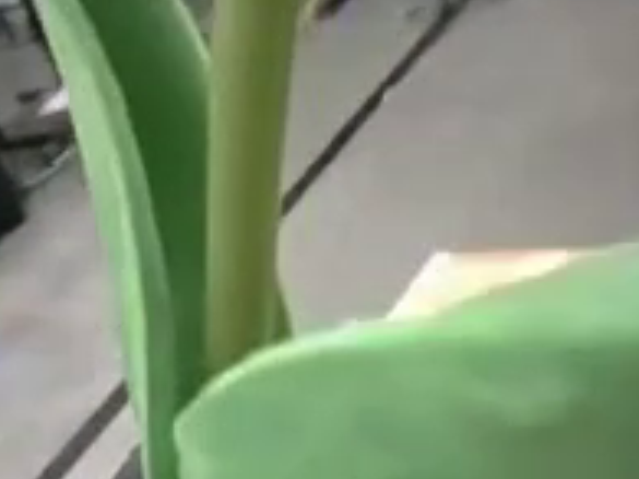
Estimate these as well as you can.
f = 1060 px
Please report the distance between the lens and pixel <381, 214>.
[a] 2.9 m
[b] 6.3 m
a
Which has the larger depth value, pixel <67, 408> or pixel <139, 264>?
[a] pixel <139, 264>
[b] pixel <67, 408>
b
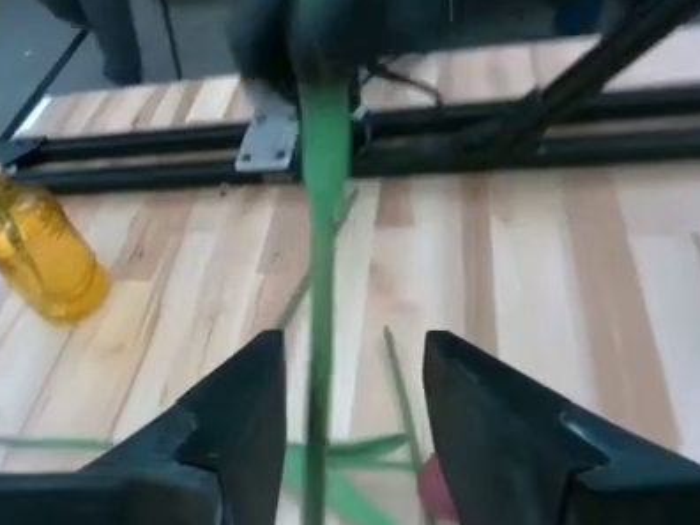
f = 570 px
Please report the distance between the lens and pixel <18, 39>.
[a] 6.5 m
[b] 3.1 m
b
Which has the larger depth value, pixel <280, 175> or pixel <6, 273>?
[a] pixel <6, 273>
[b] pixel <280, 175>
b
